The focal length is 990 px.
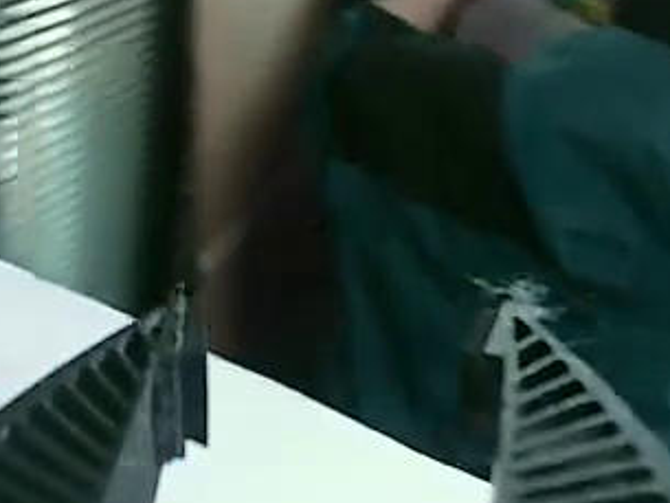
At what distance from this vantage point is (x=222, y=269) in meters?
1.292

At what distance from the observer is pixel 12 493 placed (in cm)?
9.6

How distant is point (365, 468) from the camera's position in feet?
1.581

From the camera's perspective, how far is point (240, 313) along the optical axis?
1.383m

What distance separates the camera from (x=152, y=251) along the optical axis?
129.7 centimetres

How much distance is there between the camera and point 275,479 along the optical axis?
467mm

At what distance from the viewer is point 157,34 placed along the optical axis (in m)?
1.118

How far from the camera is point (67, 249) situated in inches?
44.30
